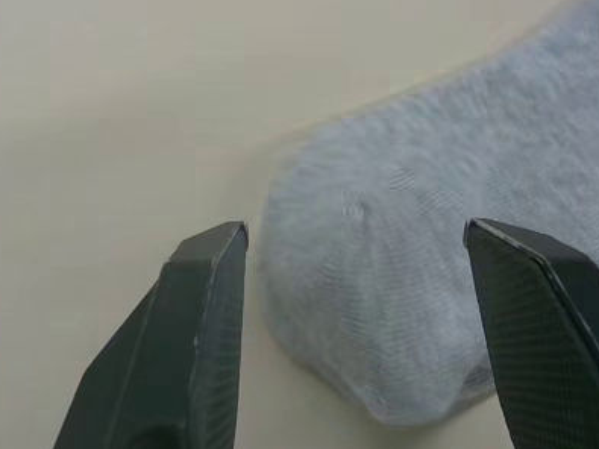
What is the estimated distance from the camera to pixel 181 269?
75mm

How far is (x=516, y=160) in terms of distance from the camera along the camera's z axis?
0.165 m

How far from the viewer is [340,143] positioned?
17.0cm

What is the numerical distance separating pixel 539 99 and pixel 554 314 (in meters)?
0.123

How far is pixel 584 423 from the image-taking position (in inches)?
2.51

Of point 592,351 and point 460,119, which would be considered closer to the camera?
point 592,351

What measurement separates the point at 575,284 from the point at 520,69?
12.8 cm

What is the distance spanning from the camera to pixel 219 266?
7.7 centimetres

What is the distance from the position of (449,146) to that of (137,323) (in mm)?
120

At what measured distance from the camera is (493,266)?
0.090 m

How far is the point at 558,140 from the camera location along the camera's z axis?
0.549 ft

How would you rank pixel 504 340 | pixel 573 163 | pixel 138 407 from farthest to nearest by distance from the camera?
1. pixel 573 163
2. pixel 504 340
3. pixel 138 407

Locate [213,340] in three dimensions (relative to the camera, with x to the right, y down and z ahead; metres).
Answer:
(-0.010, 0.014, 0.071)

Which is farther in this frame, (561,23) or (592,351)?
(561,23)

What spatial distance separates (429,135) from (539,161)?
31mm

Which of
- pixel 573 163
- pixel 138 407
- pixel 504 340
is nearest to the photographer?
pixel 138 407

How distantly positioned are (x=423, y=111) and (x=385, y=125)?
0.042 ft

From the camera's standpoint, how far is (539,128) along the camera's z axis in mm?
170

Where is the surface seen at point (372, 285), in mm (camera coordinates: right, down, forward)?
(16, 14, 135)

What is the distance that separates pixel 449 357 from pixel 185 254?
0.069 m

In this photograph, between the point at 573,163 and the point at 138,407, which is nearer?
the point at 138,407

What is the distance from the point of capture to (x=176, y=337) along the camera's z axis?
0.066 meters

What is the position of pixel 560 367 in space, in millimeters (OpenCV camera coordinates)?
(29, 16, 68)
